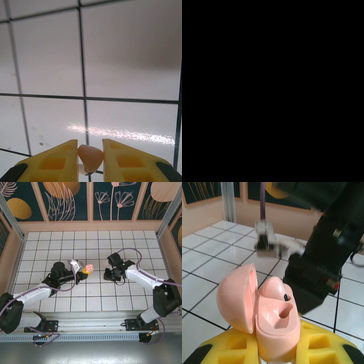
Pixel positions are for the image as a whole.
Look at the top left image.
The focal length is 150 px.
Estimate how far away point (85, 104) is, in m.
0.181
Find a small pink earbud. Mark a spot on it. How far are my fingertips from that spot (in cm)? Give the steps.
Where the fingertips would meet: at (90, 147), depth ≈ 9.3 cm
Small pink earbud: at (90, 157), depth ≈ 8.6 cm
Ahead = object depth − fingertip depth = 8.6 − 9.3 = -0.7 cm
Right of the fingertips ≈ 0.0 cm
Down from the fingertips ≈ 0.3 cm
Total distance = √(ahead² + right² + down²) = √((-0.7)² + 0.0² + 0.3²) = 0.8 cm
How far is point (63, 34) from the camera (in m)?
0.171
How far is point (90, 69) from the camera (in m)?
0.168
